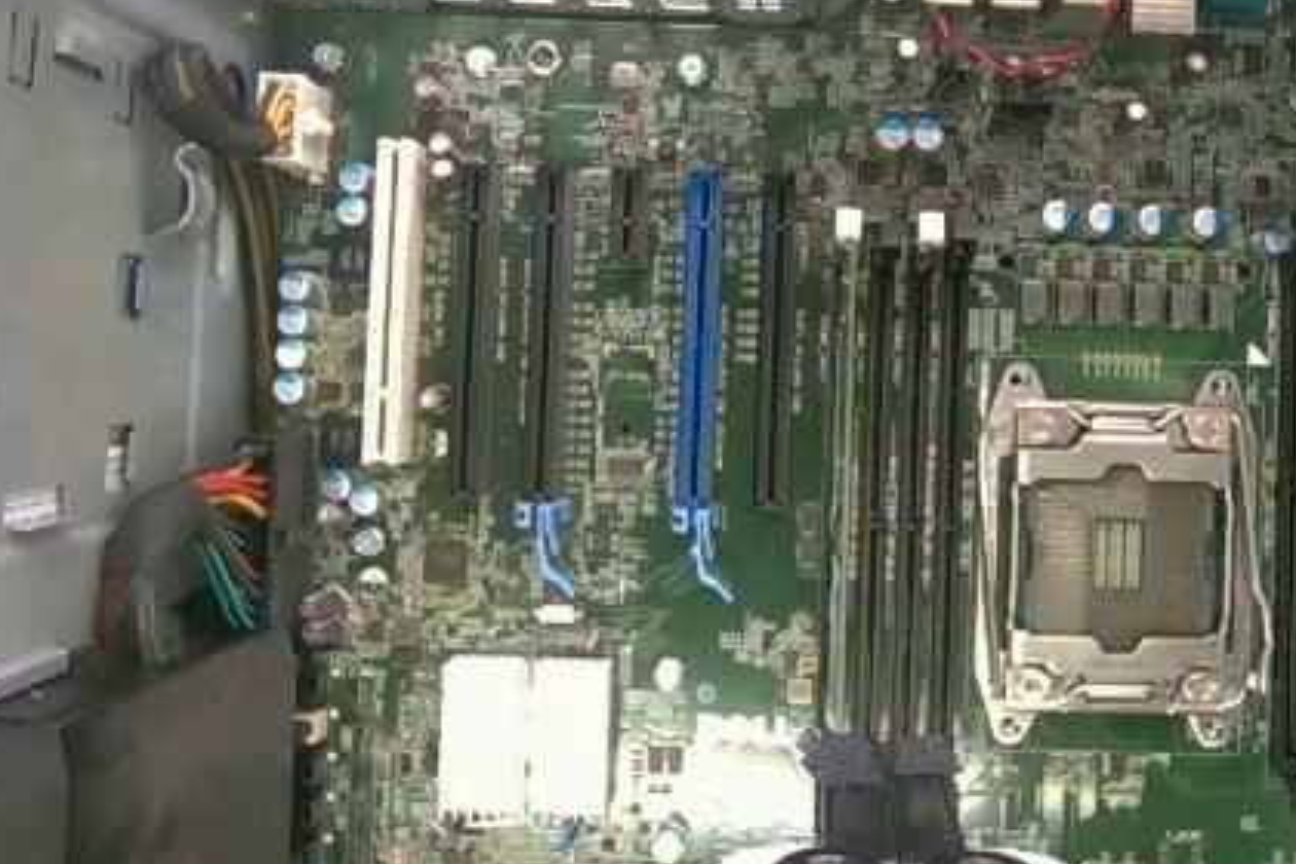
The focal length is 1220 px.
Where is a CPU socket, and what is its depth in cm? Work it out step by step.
Location: (1118, 507)
Edges: (1121, 712), (1127, 404)
Span in the image = √((1127 − 1121)² + (712 − 404)²) = 308 px
True span ≈ 8.4 cm
Depth = focal length × true span / span in the image = 1220 × 8.4 / 308 = 33.3 cm
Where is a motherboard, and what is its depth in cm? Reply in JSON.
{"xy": [769, 387], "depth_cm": 33.6}
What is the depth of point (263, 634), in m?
0.29
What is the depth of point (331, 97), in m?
0.34
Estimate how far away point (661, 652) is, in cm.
33.3
